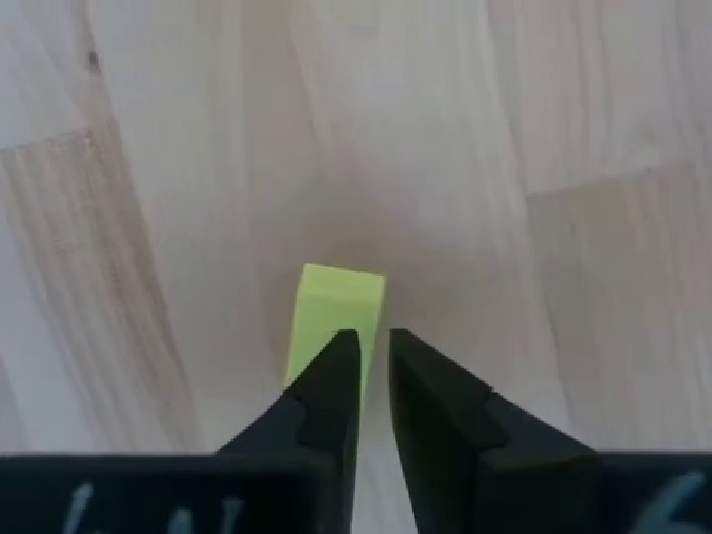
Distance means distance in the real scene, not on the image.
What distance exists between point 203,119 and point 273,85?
2.0 centimetres

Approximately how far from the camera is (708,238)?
0.393 feet

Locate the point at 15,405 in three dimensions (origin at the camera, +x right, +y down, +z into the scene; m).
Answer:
(-0.097, 0.040, 0.131)

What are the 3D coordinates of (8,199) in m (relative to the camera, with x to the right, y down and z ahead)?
(-0.093, -0.018, 0.123)

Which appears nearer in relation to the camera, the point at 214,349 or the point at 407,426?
the point at 407,426

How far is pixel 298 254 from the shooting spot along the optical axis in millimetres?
122

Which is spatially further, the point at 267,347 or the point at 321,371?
the point at 267,347

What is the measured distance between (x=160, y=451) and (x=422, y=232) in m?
0.093

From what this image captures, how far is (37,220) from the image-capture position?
124 mm

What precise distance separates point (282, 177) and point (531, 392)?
84 millimetres

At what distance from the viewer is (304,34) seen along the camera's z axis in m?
0.116

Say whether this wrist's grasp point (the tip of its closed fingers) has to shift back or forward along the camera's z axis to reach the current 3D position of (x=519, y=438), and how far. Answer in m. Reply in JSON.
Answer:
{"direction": "back", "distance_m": 0.050}

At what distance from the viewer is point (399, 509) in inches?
5.16

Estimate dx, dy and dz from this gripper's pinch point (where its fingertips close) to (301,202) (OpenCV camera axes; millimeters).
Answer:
(-19, -35, 11)

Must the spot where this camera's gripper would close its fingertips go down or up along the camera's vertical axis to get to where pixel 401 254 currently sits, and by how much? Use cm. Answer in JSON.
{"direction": "up", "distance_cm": 2.2}

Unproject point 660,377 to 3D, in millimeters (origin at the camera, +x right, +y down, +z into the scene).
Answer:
(77, 28, 125)

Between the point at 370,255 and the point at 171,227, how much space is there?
0.052 meters

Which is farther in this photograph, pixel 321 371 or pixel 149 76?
pixel 149 76

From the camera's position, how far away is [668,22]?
0.372 feet

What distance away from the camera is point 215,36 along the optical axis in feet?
0.381

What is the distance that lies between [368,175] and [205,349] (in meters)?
0.063

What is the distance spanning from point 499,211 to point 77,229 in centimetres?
10.9

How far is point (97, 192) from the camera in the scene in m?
0.122

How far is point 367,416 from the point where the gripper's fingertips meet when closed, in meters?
0.028

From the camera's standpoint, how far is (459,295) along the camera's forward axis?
0.123 metres
